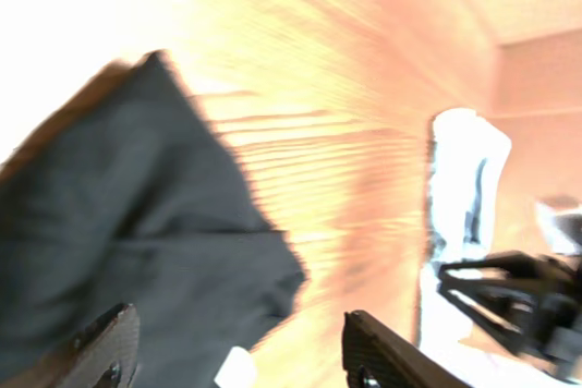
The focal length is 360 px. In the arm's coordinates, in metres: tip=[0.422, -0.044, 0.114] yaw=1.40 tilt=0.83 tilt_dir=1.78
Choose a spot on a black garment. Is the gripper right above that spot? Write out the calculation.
Black garment: at (124, 222)
Spot straight below the gripper: (66, 229)
Offset right in the image ≈ 0.032 m
Offset up in the image ≈ -0.003 m
Image right, in the arm's axes = (cos(yaw), sin(yaw)) = (cos(1.40), sin(1.40)) = (0.170, 0.985)
Image up, in the arm's axes = (-sin(yaw), cos(yaw)) = (-0.985, 0.170)
Move = offset right · image right + offset up · image up = 0.032 · (0.170, 0.985) + (-0.003) · (-0.985, 0.170) = (0.008, 0.031) m
Target = tip + move = (0.422, -0.044) + (0.008, 0.031) = (0.430, -0.013) m
Length of the move = √(0.008² + 0.031²) = 0.032 m
Lined up (within 0.02 m)? 0.032 ≥ 0.02, so no
